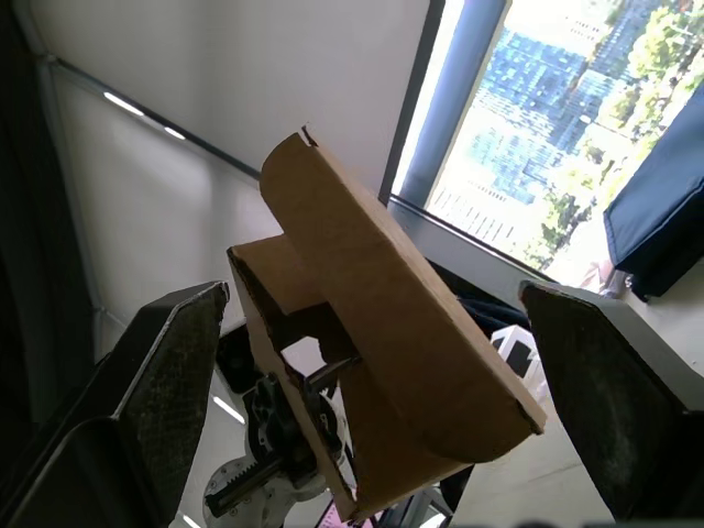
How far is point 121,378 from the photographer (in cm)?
6.3

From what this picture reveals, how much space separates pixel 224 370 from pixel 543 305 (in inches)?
8.94

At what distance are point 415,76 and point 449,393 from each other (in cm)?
91.6

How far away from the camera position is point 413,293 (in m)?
0.093

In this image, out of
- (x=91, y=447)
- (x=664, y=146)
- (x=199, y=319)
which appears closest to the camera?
(x=91, y=447)

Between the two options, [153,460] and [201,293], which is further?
[201,293]

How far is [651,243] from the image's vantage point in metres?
0.433

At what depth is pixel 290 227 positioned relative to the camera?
4.13 inches

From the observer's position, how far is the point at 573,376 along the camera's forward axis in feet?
0.268

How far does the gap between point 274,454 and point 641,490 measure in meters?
0.201

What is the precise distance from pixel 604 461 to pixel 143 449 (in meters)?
0.076

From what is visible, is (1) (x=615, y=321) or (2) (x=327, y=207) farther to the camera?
(2) (x=327, y=207)

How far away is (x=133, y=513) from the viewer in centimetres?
6.4

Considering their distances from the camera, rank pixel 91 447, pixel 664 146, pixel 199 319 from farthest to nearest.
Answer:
pixel 664 146 → pixel 199 319 → pixel 91 447

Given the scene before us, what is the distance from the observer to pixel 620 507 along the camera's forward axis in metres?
0.069

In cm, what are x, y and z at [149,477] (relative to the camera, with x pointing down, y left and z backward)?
(3.2, 3.0, -6.4)

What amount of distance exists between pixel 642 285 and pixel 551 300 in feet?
1.560

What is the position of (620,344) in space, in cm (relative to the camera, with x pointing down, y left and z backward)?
(1.3, -4.4, -6.9)

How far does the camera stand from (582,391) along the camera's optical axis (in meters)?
0.079

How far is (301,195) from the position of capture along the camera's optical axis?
10.4cm

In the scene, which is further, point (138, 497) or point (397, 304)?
point (397, 304)

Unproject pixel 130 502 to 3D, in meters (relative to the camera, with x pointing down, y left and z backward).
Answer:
(0.035, 0.032, -0.063)
